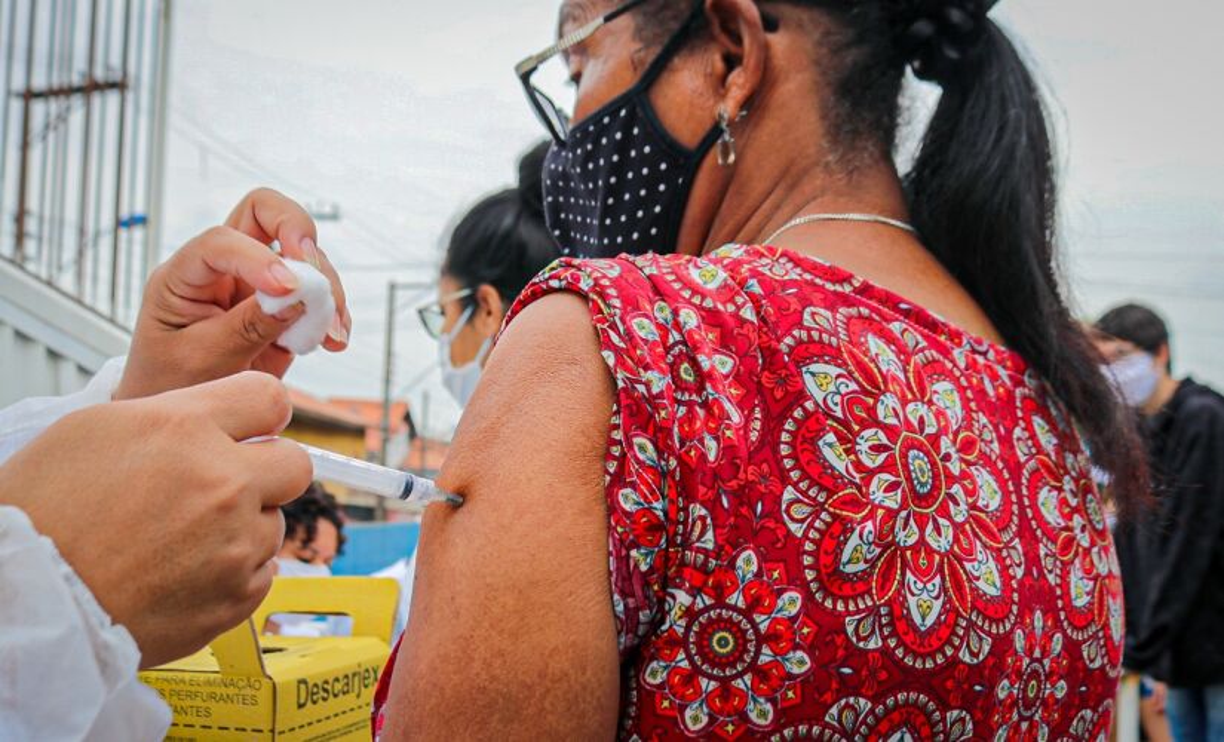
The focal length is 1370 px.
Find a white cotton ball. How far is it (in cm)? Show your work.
Position in the image: (313, 309)
Edge pixels: (301, 355), (306, 263)
Apparent size = √((306 - 301)² + (355 - 263)²) = 92 px
True size ≈ 4.2 cm
Depth = focal length · true size / apparent size = 1370 · 4.2 / 92 = 62.5 cm
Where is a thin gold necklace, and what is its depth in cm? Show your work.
Position in the image: (840, 218)
Edge pixels: (766, 238), (911, 224)
Apparent size = √((911 - 766)² + (238 - 224)²) = 146 px
True size ≈ 7.5 cm
Depth = focal length · true size / apparent size = 1370 · 7.5 / 146 = 70.4 cm
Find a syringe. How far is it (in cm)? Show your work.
Position in the image: (377, 478)
Edge pixels: (294, 441), (462, 503)
Apparent size = √((462 - 294)² + (503 - 441)²) = 179 px
True size ≈ 6.9 cm
Depth = focal length · true size / apparent size = 1370 · 6.9 / 179 = 52.8 cm
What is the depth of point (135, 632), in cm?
46.7
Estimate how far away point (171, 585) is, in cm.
46.5
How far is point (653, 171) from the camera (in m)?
0.762
